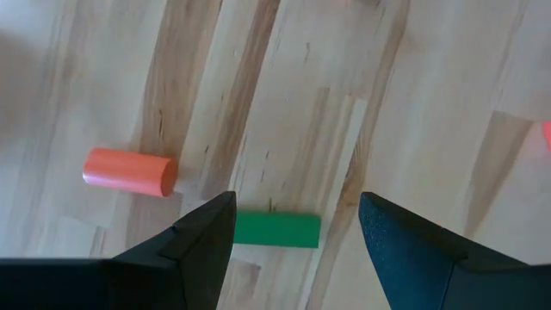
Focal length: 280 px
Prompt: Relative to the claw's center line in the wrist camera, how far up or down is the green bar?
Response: That's 7.0 centimeters down, gripper frame.

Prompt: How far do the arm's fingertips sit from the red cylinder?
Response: 15.3 centimeters, roughly.

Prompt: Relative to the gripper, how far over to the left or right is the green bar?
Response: About 1.2 centimeters to the left, I think.

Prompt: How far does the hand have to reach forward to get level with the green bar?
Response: Looks like 8.5 centimeters.

